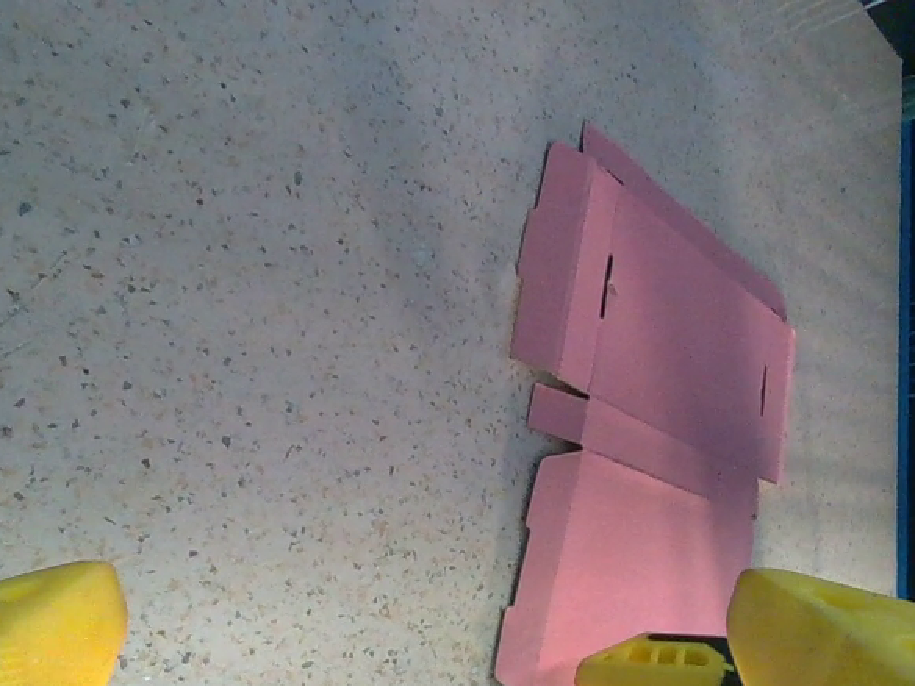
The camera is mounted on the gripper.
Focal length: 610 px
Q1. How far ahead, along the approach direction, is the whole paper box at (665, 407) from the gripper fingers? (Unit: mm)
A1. 266 millimetres ahead.

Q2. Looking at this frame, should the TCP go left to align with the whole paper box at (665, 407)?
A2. No.

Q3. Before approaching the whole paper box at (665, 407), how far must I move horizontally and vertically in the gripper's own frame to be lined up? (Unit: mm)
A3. Move 152 millimetres right and 119 millimetres down.

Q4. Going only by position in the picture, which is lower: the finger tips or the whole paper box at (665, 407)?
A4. The finger tips are lower in the picture.

